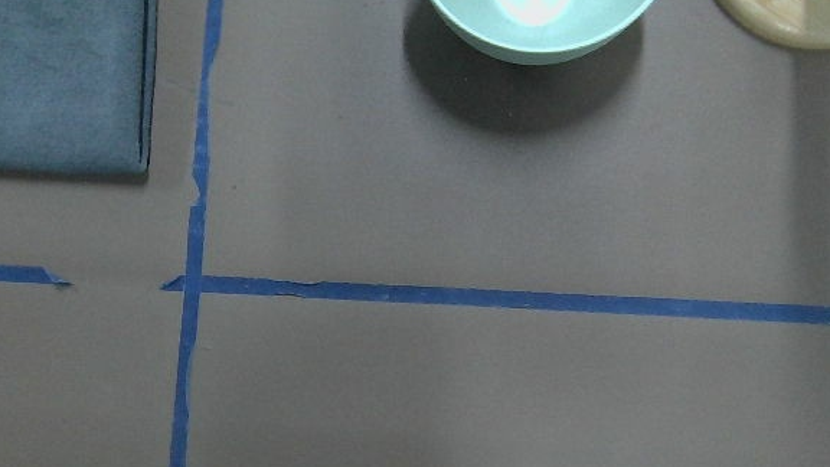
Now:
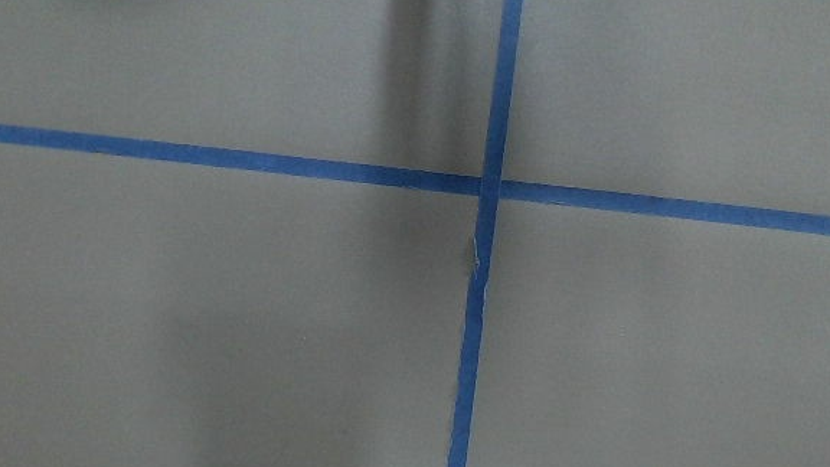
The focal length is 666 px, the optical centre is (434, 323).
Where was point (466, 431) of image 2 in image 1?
out of view
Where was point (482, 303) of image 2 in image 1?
out of view
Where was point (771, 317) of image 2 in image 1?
out of view
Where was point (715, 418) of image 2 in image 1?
out of view
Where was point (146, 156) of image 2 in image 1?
[569, 308]
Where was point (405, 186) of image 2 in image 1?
[823, 323]
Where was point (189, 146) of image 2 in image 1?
[610, 297]
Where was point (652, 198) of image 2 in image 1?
out of view
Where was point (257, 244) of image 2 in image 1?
[682, 386]
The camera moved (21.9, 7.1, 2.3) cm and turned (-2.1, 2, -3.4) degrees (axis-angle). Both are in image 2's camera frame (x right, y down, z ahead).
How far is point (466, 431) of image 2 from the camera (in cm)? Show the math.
Same point in image 1: out of view, so can't triangulate
Estimated depth ≈ 35.5 cm
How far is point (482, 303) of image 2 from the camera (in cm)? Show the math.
Same point in image 1: out of view, so can't triangulate
Estimated depth ≈ 35.4 cm
